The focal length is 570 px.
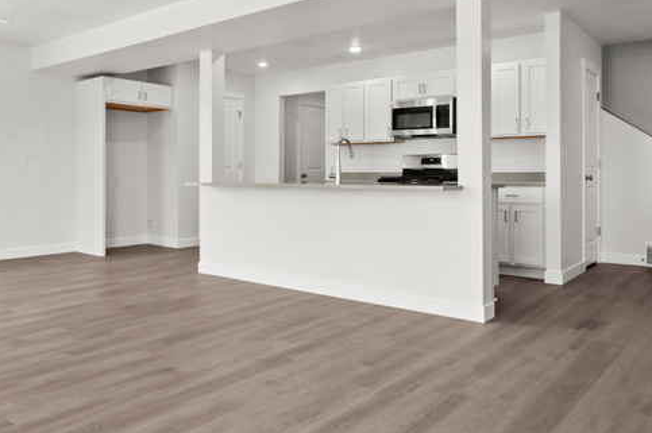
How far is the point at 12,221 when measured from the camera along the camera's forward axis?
23.0 ft

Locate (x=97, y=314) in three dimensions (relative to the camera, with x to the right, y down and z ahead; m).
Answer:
(-1.76, 0.74, 4.34)

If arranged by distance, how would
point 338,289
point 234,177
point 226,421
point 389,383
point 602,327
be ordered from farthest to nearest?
1. point 234,177
2. point 338,289
3. point 602,327
4. point 389,383
5. point 226,421

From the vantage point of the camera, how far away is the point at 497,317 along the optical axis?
451 centimetres

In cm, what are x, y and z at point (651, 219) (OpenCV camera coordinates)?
(364, -1, 686)

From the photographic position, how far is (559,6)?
5.33 metres

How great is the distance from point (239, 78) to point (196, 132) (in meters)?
1.17

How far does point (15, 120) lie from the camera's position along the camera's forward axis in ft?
22.7

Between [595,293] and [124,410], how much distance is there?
432 cm

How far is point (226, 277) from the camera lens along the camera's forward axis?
5.98 metres

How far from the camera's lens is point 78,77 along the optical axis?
24.9ft

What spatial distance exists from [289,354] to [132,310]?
163 centimetres

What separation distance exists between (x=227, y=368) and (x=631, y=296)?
381 cm

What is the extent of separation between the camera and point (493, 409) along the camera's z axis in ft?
9.20

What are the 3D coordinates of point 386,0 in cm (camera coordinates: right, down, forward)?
(46, -171, 439)

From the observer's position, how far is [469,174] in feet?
14.3

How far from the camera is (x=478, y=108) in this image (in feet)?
14.1

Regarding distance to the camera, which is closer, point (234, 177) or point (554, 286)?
point (554, 286)

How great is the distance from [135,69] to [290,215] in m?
3.32

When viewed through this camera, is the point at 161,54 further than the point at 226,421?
Yes

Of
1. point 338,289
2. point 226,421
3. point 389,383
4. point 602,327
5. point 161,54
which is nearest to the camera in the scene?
point 226,421

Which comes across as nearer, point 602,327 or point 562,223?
point 602,327

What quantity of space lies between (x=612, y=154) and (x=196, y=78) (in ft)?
18.3
